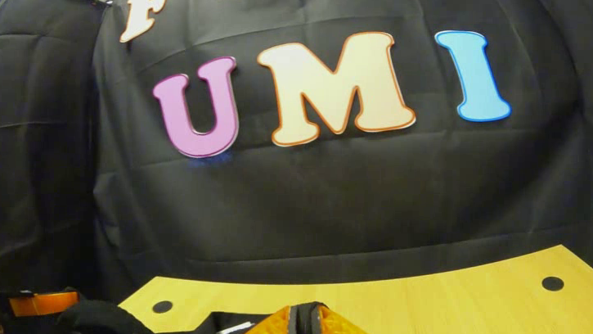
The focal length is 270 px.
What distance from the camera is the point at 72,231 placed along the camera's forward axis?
67.7cm

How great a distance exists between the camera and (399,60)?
1.996 feet

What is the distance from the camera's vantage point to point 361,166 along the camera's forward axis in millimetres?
643

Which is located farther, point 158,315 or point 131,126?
point 131,126

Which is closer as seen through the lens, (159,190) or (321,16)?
(321,16)

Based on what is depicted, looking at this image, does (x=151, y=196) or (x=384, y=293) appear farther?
(x=151, y=196)

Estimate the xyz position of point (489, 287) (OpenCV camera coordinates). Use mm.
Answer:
(381, 243, 374)

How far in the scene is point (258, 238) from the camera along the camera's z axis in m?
0.71

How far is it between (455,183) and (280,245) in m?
0.50

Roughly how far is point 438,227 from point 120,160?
1.02 m

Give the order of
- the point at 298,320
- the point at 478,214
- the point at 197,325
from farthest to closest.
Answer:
the point at 478,214 → the point at 197,325 → the point at 298,320

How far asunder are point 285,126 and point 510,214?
0.67 metres

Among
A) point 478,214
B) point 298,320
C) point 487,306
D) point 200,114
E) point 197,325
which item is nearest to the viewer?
point 298,320

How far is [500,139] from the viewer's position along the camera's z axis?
556mm

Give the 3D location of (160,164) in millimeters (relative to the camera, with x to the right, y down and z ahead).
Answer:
(-417, -26, 763)

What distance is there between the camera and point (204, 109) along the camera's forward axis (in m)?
0.73

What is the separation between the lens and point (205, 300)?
49.7cm

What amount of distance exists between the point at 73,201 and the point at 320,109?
0.90m

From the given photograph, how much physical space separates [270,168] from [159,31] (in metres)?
0.70

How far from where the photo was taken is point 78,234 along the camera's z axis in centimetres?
70.0

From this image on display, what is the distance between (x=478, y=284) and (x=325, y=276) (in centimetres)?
41.3

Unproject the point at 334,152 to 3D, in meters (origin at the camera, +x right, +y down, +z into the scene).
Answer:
(0.092, -0.042, 0.655)

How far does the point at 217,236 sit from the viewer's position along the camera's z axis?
0.74 m
